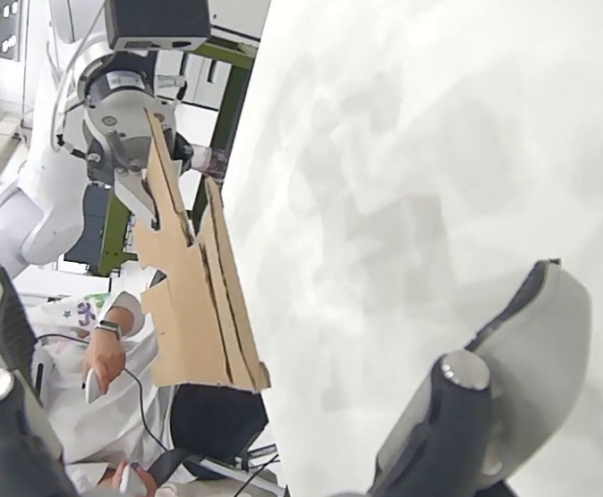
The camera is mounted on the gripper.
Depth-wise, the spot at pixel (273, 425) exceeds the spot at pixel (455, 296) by 22.6cm.
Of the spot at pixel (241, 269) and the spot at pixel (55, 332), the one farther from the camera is the spot at pixel (55, 332).
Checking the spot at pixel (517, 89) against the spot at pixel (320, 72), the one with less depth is the spot at pixel (517, 89).
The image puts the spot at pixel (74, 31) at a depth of 34.2cm.
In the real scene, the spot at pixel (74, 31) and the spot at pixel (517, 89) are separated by 35.0cm, point to point.
